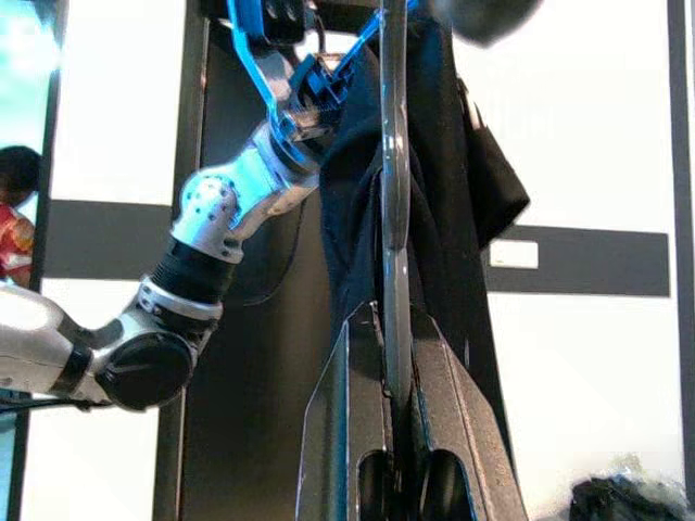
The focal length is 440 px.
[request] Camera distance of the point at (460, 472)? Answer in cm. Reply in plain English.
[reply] Around 6.1 centimetres.
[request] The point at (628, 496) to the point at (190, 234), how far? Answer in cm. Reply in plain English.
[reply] They're about 123.5 centimetres apart.
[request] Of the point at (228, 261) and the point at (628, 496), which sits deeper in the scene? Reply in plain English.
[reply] The point at (628, 496) is more distant.
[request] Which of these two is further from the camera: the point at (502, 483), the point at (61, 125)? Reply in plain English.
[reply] The point at (61, 125) is the more distant one.
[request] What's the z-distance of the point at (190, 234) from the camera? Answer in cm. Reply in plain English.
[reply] Looks like 35.6 centimetres.
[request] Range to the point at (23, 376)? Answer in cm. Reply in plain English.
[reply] Estimated at 30.9 centimetres.
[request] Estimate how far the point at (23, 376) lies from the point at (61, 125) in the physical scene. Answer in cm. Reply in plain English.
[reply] It comes to 98.8 centimetres.
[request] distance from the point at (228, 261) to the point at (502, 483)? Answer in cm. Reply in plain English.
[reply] approx 33.5 centimetres
